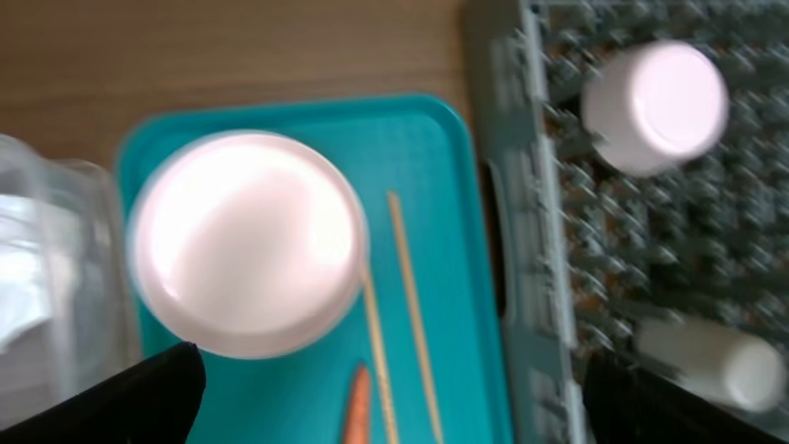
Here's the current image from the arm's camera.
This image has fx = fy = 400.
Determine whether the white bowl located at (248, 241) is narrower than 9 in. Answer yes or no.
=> yes
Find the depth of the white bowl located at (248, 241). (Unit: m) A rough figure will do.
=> I'd say 0.35 m.
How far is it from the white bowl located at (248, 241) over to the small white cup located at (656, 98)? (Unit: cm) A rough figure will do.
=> Around 36 cm, point to point.
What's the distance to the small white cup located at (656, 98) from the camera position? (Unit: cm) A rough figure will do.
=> Around 33 cm.
